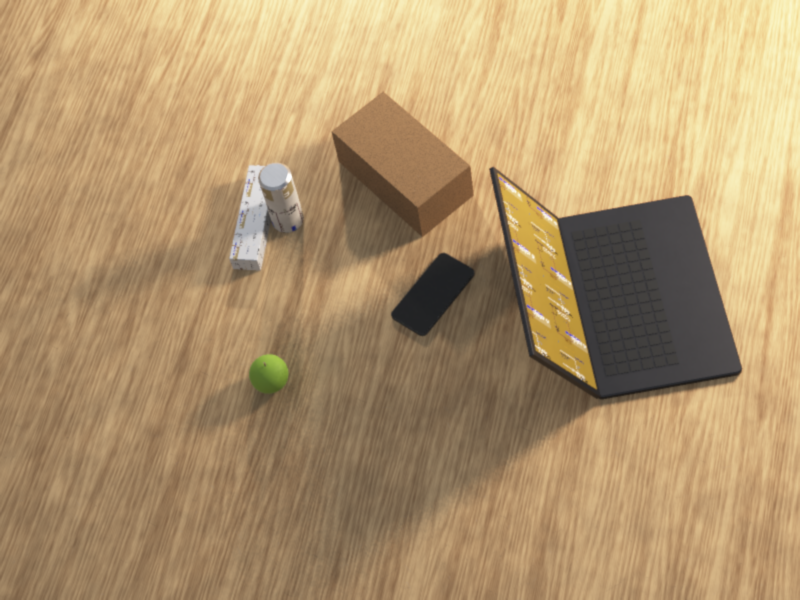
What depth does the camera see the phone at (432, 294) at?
About 2.40 m.
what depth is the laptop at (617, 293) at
The depth is 2.36 m.
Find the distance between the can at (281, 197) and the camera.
Its depth is about 2.41 m.
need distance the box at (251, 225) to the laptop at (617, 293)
It's about 0.60 m.
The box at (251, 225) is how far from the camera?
Close to 2.48 m.
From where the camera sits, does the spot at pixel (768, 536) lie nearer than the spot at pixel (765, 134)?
yes
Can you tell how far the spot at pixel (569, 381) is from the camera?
It's 2.22 m away.
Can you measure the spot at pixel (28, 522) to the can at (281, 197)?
approx 0.63 m
